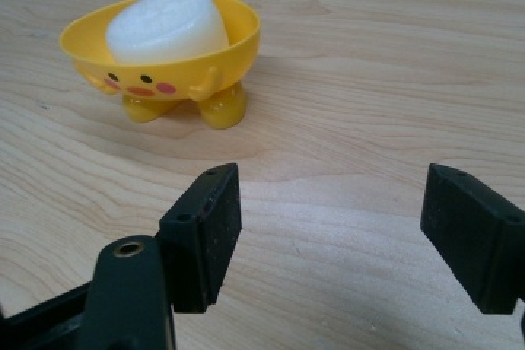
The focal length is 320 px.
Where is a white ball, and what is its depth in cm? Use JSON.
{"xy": [164, 31], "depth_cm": 16.5}
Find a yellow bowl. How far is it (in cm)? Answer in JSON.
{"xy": [200, 78], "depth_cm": 16.8}
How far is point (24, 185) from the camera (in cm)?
19.9
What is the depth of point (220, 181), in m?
0.088
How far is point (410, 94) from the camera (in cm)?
20.7
